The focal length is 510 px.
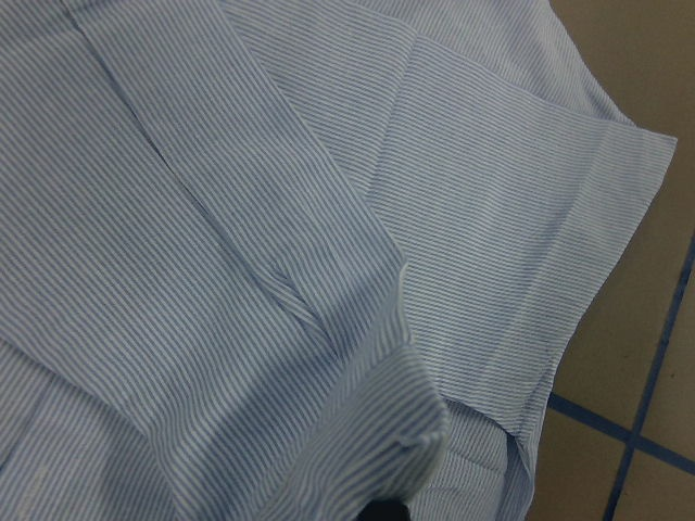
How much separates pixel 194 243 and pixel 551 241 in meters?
0.21

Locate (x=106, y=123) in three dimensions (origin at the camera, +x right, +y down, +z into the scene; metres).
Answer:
(-0.106, -0.062, 0.221)

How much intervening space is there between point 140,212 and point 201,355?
0.07 metres

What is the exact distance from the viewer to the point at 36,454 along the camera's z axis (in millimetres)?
211

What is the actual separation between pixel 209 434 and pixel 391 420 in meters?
0.10

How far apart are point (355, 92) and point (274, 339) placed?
0.14m

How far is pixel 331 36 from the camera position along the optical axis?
0.27 meters

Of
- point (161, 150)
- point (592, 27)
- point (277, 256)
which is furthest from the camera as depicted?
point (592, 27)

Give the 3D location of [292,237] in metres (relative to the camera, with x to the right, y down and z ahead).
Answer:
(-0.028, -0.013, 0.254)

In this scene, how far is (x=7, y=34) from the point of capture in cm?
20.6

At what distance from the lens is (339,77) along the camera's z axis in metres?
0.27

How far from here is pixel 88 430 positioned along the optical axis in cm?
21.9

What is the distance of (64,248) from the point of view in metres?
0.21

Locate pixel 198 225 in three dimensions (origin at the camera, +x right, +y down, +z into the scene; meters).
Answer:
(-0.070, -0.018, 0.237)

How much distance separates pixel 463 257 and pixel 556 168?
91mm

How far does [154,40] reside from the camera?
0.23 m

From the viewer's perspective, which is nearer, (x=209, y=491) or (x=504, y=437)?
(x=209, y=491)

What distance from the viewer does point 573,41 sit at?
34.1 centimetres

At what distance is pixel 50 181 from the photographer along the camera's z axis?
0.694 feet

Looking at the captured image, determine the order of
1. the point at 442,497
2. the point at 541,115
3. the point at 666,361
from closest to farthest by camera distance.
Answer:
the point at 442,497
the point at 541,115
the point at 666,361

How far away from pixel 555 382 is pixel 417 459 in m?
0.21

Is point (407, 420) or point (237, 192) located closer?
point (407, 420)

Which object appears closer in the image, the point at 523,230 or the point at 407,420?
the point at 407,420
